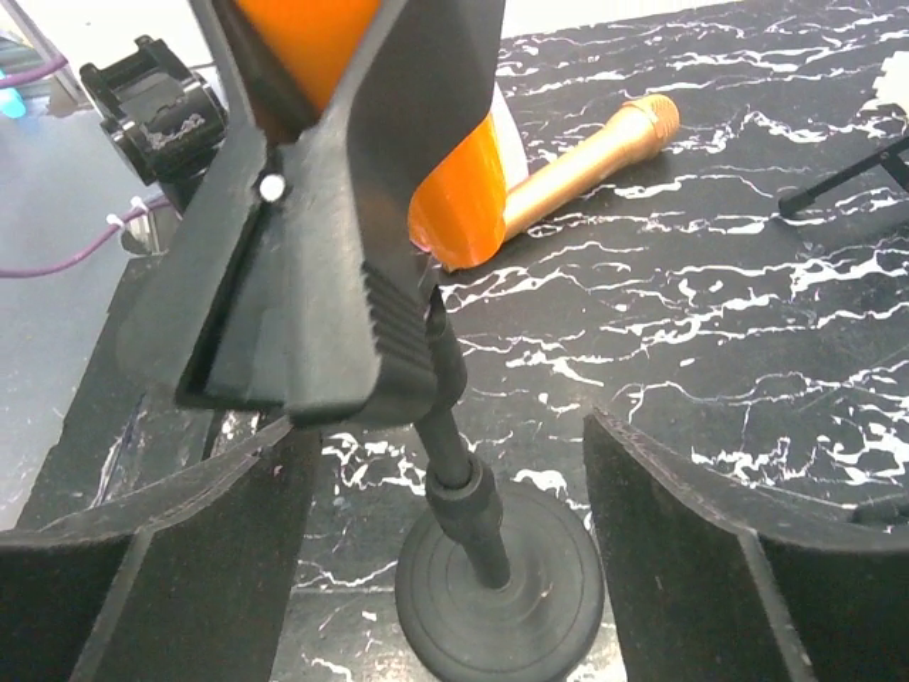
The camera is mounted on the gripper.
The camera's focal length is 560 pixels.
how far forward along the approach axis is the golden-brown microphone relative to the finger tips
Answer in inches.

13.2 inches ahead.

Lateral shift needed to align the end effector with the golden-brown microphone (inches)?

5.8 inches to the right or so.

